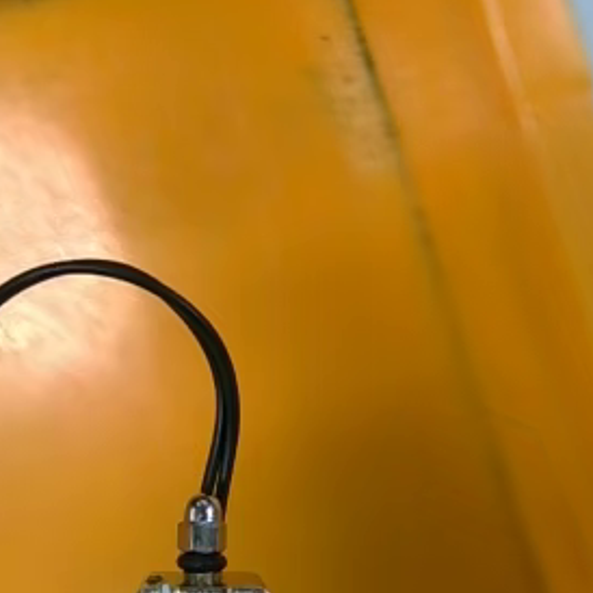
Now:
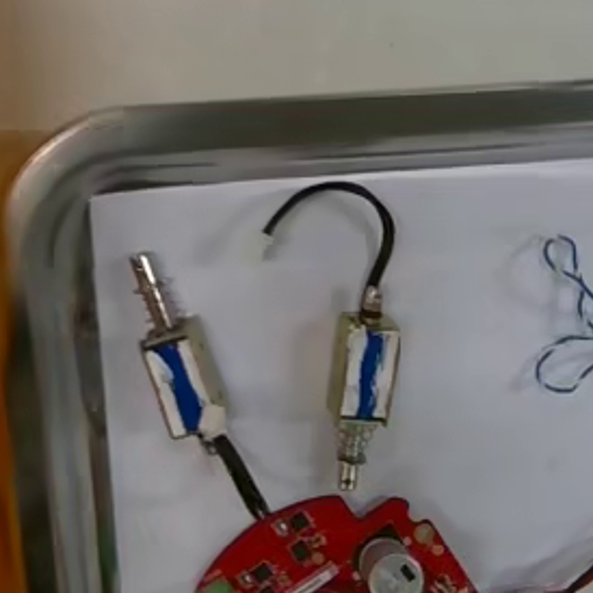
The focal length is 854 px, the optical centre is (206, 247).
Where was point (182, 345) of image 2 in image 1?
out of view
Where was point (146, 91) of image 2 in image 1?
out of view
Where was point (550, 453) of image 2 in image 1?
out of view
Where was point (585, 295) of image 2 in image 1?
out of view
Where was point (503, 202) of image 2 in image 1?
out of view
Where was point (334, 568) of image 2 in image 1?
out of view
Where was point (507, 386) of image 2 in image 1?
out of view
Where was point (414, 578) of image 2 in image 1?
out of view
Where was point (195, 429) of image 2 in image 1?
out of view
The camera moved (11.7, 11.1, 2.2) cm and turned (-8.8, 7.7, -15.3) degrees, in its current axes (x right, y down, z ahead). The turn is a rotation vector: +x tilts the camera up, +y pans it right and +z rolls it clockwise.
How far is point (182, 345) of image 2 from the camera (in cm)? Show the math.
Match in image 1: out of view, so can't triangulate
Depth: about 23.2 cm
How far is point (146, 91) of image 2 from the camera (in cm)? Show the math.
Match in image 1: out of view, so can't triangulate
Depth: about 23.5 cm
